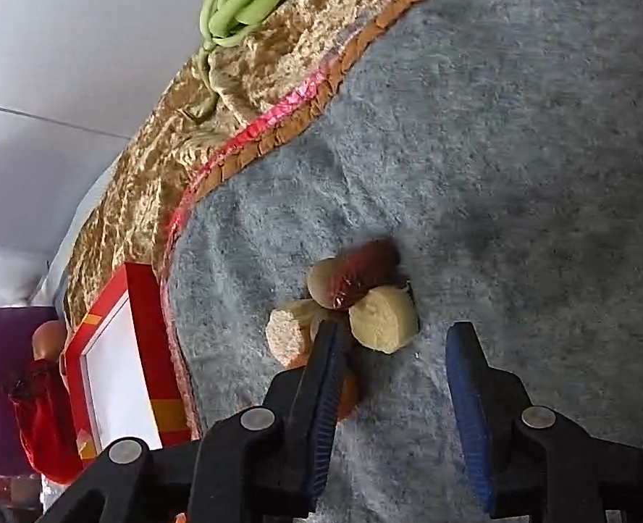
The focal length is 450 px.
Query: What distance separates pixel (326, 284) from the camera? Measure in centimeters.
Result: 19 centimeters.
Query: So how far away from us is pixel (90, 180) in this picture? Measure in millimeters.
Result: 499 millimeters.
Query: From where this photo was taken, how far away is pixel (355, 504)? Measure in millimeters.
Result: 189 millimeters.
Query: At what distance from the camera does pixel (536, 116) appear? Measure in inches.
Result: 5 inches.
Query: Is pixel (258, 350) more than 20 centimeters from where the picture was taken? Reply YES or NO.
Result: YES.
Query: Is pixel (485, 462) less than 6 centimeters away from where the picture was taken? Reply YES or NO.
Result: NO.
